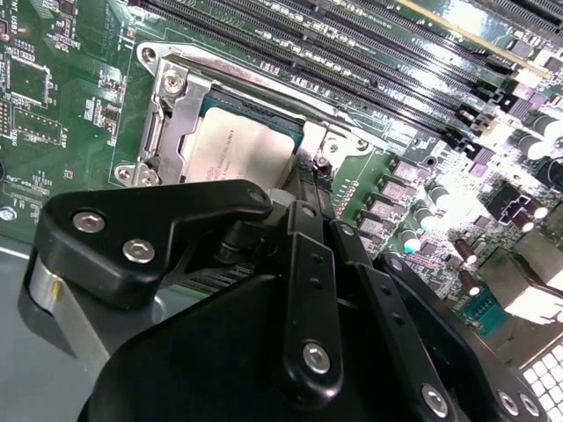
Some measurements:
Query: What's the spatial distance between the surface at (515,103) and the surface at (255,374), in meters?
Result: 0.128
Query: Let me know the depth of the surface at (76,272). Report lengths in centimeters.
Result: 6.8
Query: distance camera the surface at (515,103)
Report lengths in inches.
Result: 4.9
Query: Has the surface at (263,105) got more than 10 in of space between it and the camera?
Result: No
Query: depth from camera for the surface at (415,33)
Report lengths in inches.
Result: 5.0
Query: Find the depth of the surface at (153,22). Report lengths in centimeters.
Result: 13.0
